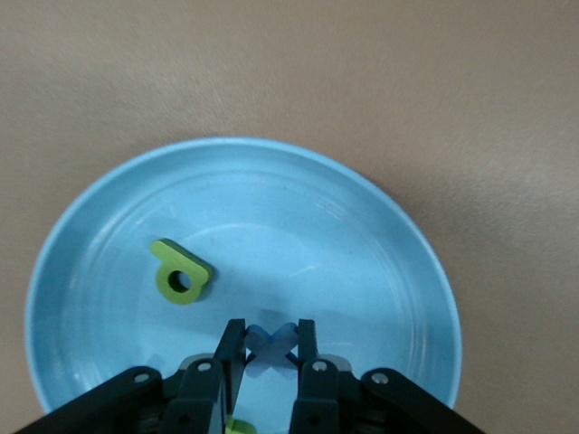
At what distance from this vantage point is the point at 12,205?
7.11 inches

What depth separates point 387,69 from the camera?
15.9cm

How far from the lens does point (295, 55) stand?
160 mm

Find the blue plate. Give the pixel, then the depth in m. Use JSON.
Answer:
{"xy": [380, 235], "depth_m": 0.159}

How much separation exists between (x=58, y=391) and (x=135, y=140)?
0.130 m

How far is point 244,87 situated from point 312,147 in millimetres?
42

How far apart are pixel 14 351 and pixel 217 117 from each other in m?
0.175

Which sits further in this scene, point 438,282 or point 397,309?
point 397,309

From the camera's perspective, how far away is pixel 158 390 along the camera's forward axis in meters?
0.110

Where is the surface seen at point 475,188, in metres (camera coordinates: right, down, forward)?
(0.088, -0.016, 0.167)

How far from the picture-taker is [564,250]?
0.170m

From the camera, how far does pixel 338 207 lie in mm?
161

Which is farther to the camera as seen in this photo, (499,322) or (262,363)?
(499,322)

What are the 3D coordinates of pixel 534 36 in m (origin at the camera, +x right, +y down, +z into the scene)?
(0.107, -0.081, 0.154)

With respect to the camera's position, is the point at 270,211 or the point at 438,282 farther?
the point at 270,211

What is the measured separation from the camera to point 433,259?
0.470 ft

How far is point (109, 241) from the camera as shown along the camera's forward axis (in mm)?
170

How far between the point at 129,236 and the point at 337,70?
127 mm
